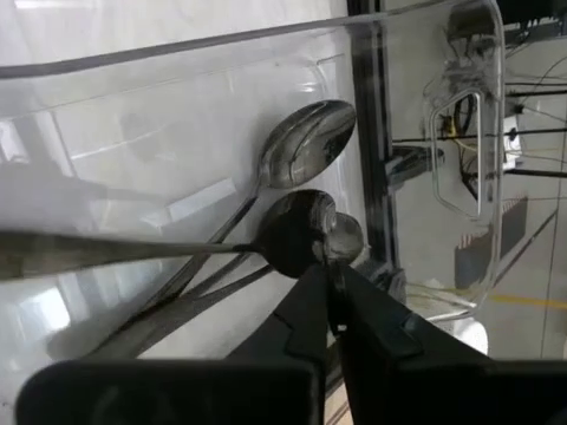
What distance is the dark spoons located at column 148, row 253 from the camera at, in meters?
0.183 m

Depth to the spot at pixel column 44, row 155, please. (in meters)
0.152 m

Which is closest to the camera between the spot at pixel column 32, row 270 and the spot at pixel column 163, row 314?
the spot at pixel column 32, row 270

For the spot at pixel column 44, row 235 and the spot at pixel column 191, row 172, whose distance to the camera is larger?
the spot at pixel column 191, row 172

Which of the two, the spot at pixel column 267, row 57 or the spot at pixel column 421, row 350, is further from the camera?
the spot at pixel column 267, row 57

The spot at pixel column 44, row 155 is how far from the dark spoons located at column 148, row 253, in meters?
0.061 m

